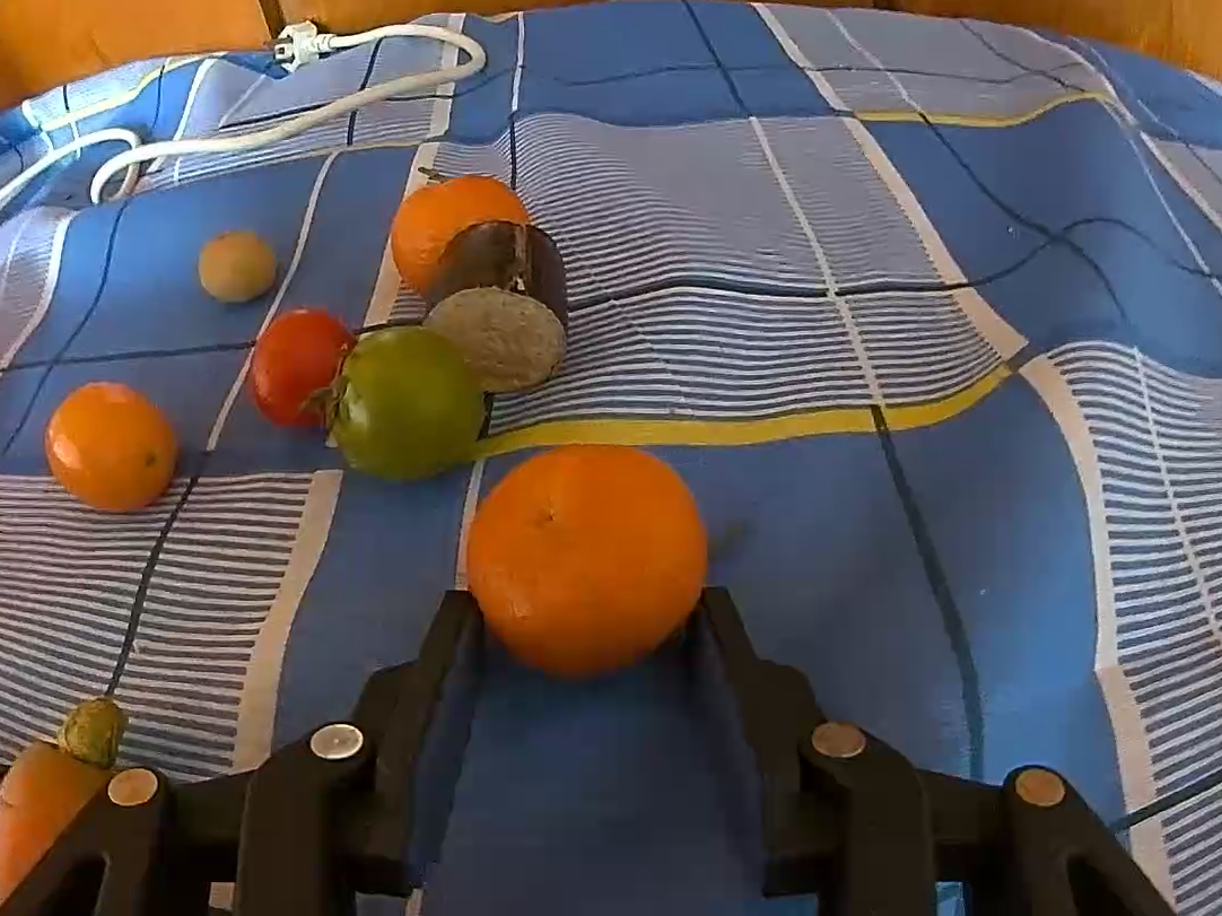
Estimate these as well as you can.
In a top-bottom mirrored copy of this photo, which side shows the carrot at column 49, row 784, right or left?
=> left
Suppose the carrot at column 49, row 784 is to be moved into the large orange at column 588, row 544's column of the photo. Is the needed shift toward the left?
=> no
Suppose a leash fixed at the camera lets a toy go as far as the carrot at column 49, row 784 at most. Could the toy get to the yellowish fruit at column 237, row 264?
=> no
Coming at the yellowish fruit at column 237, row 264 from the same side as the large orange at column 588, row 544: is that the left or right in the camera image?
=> right
